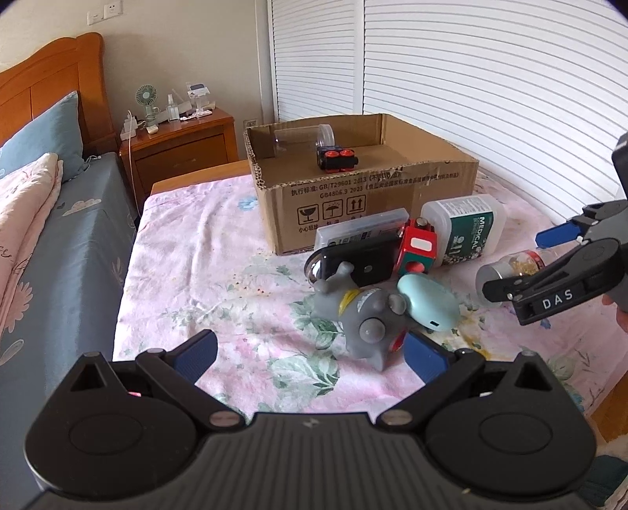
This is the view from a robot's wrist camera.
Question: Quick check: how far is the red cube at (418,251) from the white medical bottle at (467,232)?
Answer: roughly 0.064 m

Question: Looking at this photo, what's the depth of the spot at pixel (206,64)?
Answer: roughly 1.135 m

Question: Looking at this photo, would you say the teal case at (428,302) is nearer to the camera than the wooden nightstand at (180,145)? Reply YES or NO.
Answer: YES

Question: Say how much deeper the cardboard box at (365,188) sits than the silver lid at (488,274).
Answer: roughly 0.057 m

